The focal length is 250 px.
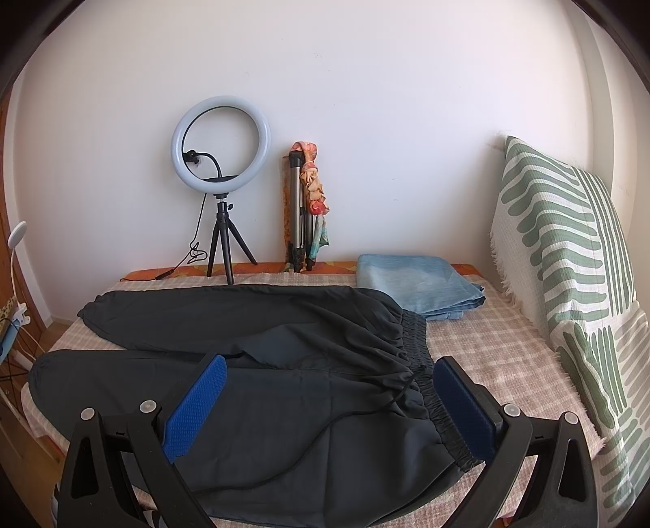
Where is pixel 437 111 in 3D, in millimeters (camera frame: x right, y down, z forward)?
(278, -431, 483)

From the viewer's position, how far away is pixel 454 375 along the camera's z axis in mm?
87

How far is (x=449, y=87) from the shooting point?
0.440 meters

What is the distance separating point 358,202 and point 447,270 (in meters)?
0.283

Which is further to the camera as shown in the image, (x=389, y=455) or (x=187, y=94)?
(x=187, y=94)

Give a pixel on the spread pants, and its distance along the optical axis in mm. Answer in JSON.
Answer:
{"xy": [284, 390], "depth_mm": 317}

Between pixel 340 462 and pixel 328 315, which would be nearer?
pixel 340 462

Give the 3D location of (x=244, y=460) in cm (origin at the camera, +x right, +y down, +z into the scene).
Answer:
(-9.8, 21.1, 22.6)

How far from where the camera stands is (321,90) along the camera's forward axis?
472 mm

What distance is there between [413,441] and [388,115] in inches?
25.53

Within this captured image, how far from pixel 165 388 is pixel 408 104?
30.34 inches

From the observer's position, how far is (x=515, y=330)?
1.350 ft

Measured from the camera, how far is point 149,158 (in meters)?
0.523

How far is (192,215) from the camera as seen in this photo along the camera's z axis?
0.622m

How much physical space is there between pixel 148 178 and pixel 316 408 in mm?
747

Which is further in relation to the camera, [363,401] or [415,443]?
[363,401]

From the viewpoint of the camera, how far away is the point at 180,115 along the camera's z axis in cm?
47.1

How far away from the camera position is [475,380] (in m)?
0.319
